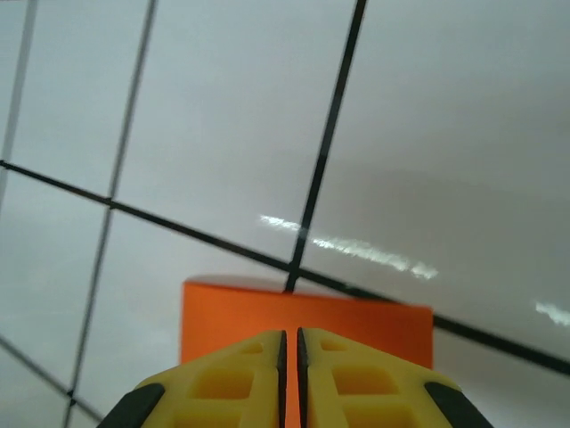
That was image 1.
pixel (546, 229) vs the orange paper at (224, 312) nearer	Pixel (546, 229).
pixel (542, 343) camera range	9cm.
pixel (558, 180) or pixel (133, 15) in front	Pixel (558, 180).
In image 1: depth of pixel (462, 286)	10cm.
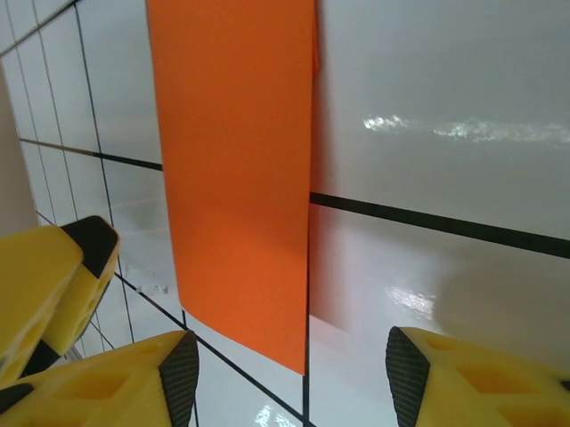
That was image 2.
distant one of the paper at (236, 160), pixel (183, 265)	Pixel (183, 265).
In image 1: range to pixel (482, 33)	10cm.
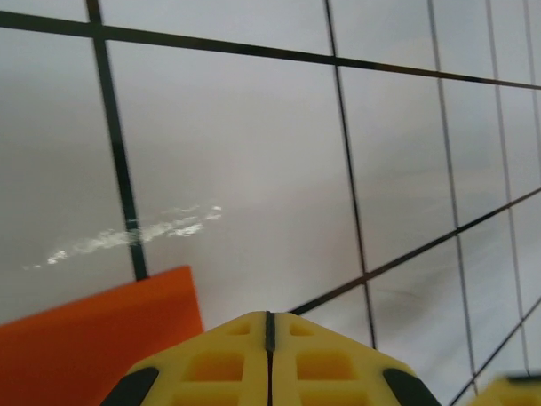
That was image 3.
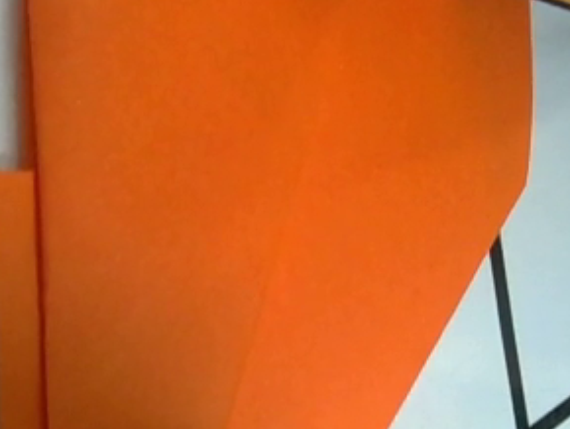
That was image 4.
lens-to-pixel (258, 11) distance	10cm.
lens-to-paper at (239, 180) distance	10cm.
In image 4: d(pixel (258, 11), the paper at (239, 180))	2cm.
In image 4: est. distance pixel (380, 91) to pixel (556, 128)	5cm.
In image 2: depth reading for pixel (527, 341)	8cm.
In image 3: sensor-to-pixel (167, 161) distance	11cm.
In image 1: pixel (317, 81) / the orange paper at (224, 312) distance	9cm.
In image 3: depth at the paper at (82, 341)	9cm.
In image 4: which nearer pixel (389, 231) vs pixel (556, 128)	Pixel (389, 231).
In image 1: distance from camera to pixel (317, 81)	12cm.
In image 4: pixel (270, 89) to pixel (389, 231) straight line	3cm.
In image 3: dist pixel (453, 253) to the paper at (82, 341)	21cm.
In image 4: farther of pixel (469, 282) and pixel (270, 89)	Pixel (469, 282).
